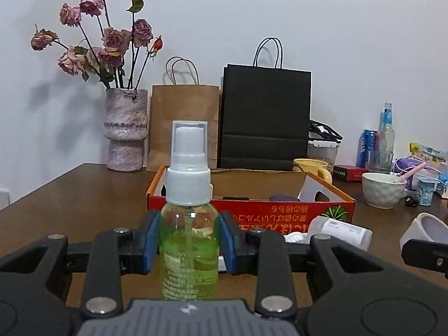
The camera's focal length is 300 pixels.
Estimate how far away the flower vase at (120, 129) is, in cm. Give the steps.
Physical size ≈ 12.6 cm
Edges: (104, 129), (147, 129)
Size in pixels = 147 − 104 = 43 px
Distance from the camera = focal length × physical size / size in pixels = 300 × 12.6 / 43 = 87.9 cm
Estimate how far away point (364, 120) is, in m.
0.929
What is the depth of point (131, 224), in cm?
49.3
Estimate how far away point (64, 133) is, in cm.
97.4
